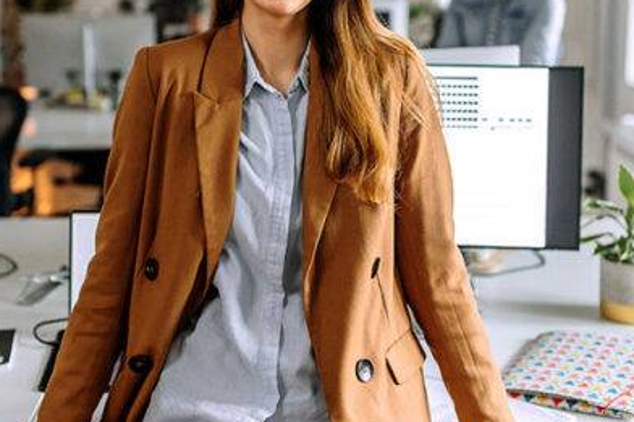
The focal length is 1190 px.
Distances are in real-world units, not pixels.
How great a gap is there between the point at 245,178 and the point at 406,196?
0.69 ft

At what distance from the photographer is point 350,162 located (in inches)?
57.6

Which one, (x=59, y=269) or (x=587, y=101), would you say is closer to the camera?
(x=59, y=269)

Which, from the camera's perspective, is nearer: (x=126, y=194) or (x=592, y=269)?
(x=126, y=194)

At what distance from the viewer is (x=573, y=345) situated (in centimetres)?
205

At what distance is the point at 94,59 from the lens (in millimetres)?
5809

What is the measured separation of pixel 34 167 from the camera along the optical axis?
4.87 m

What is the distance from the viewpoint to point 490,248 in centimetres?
226

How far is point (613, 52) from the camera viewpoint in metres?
6.38

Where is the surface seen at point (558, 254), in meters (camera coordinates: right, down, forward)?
(0.55, 0.10, 2.72)

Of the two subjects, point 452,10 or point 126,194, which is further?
point 452,10

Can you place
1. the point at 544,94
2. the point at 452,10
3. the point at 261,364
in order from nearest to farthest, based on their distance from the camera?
the point at 261,364, the point at 544,94, the point at 452,10

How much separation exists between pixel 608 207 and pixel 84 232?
41.0 inches

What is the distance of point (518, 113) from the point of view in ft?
7.32

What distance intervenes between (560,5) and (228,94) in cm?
369

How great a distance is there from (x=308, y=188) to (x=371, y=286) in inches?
5.7

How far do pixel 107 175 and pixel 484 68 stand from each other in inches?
36.7

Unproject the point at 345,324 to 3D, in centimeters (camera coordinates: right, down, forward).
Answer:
(3, 14, 145)

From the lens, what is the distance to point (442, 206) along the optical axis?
5.05 ft

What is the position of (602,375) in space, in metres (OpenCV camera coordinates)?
(0.44, 0.26, 1.88)

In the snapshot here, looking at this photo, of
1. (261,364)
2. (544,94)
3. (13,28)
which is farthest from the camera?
(13,28)

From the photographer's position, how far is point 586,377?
6.16 ft

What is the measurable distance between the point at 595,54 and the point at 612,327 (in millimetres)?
4606
